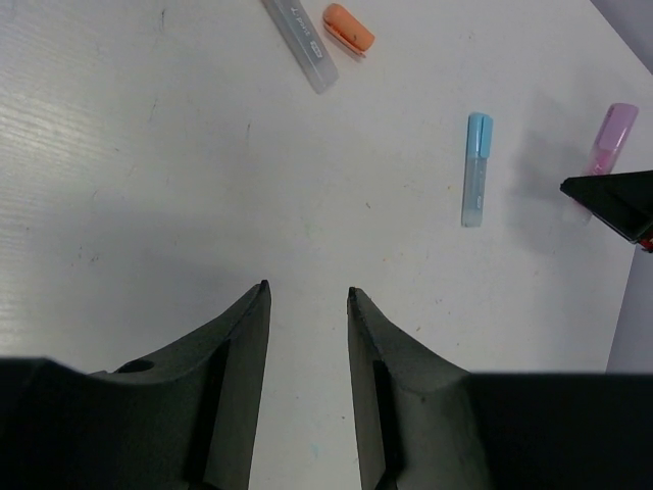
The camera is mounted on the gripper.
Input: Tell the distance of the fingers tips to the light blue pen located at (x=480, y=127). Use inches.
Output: 13.3in from the fingertips.
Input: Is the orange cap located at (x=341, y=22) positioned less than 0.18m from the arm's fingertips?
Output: no
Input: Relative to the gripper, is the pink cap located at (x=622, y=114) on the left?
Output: no
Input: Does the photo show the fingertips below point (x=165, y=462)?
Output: No.
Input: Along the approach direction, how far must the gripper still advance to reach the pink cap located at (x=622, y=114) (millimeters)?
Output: 250mm or so.
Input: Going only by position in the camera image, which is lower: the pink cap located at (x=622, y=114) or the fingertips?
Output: The fingertips are lower in the camera image.
